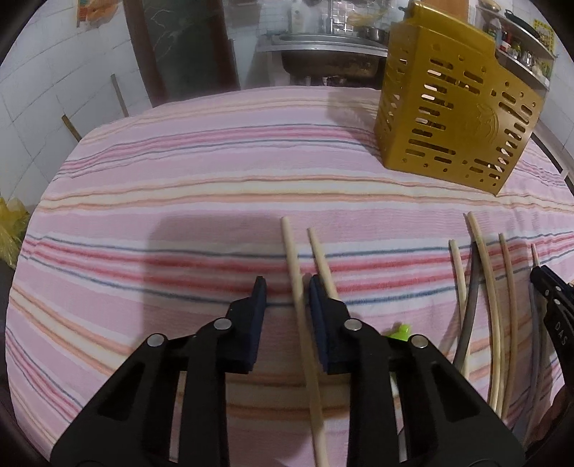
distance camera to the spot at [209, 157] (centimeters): 18.8
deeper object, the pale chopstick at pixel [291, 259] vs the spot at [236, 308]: pale chopstick at pixel [291, 259]
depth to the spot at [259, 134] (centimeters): 20.6
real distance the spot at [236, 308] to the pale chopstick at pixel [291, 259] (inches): 2.1
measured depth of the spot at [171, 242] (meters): 0.139
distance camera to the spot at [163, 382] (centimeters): 5.0
